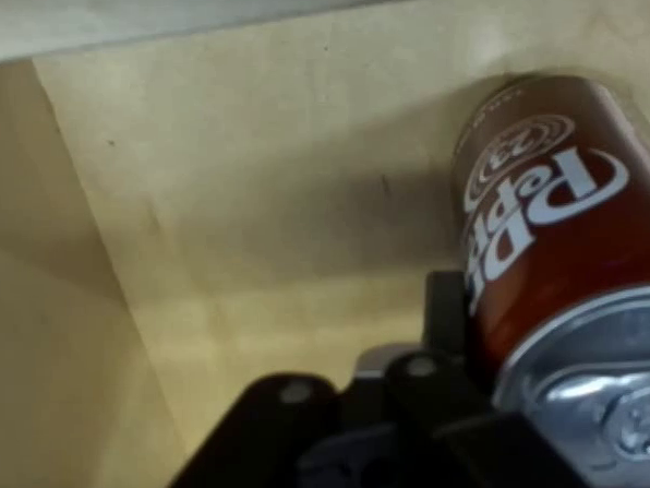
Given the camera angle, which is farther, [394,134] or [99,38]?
[394,134]

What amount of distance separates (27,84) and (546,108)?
138mm

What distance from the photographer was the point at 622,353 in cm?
11.9

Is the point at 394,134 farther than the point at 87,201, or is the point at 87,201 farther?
the point at 87,201

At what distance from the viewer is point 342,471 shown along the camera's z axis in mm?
118

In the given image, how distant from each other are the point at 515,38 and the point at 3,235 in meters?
0.14

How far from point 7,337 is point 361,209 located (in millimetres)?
95

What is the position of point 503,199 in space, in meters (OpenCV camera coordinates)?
(0.035, -0.009, 0.152)

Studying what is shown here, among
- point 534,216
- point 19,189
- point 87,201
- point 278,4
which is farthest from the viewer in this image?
point 87,201

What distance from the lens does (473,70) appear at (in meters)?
0.21

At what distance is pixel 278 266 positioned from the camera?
247 mm

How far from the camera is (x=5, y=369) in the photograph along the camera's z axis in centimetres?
20.3

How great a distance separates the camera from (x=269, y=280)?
0.25 meters

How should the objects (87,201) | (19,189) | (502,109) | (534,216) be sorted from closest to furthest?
(534,216)
(502,109)
(19,189)
(87,201)

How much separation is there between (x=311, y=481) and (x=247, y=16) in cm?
6.7

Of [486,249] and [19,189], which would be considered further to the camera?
[19,189]

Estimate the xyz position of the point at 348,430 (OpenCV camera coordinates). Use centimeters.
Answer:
(0.4, 2.7, 11.8)

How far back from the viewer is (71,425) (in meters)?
0.23

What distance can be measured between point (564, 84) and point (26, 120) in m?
0.14

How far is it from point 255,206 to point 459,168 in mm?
69

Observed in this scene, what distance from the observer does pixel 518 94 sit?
0.633 feet

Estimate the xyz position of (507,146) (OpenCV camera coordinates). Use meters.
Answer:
(0.040, -0.021, 0.169)

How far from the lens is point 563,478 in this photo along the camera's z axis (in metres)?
0.09
